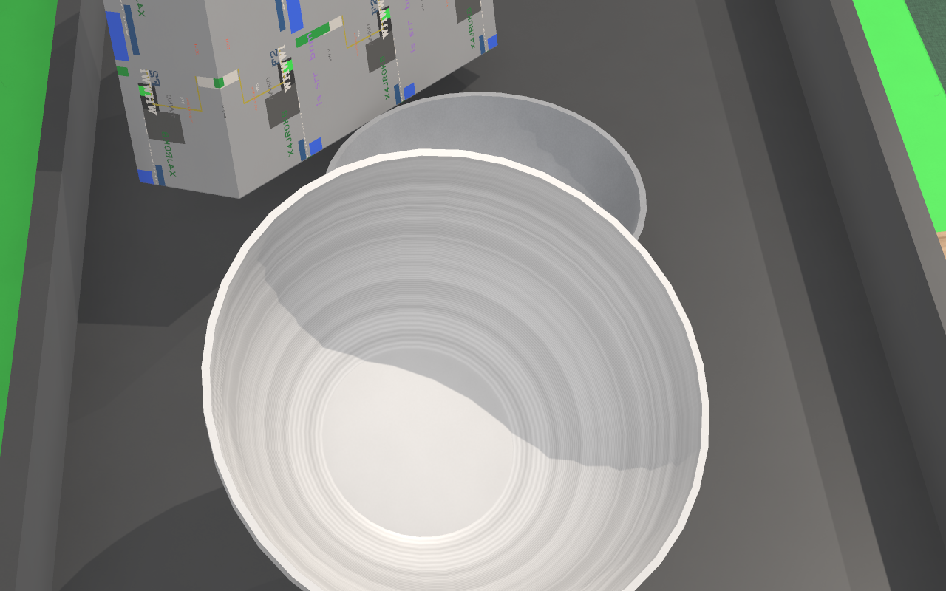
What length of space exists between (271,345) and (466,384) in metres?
0.088

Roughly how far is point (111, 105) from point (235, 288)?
0.315 m

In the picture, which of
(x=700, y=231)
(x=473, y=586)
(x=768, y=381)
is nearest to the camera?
(x=473, y=586)

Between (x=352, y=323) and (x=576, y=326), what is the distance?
3.67 inches

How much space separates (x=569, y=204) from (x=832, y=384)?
18.5 cm

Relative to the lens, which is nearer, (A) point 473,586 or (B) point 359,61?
(A) point 473,586

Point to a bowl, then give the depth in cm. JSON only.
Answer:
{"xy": [453, 384], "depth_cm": 80.1}

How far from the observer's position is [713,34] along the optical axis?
1.065 meters

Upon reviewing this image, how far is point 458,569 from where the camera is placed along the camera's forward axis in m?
0.768

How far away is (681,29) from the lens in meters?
1.067

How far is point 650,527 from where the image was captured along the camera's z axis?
0.744 meters

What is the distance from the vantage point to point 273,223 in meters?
0.728

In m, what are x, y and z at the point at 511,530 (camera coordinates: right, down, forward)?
(0.016, 0.096, 0.781)

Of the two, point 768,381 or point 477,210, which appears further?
point 768,381

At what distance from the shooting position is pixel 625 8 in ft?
3.541

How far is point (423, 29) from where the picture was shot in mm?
964

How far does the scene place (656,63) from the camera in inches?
41.15

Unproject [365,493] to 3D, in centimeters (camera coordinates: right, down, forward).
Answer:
(-4.4, 8.0, 77.4)
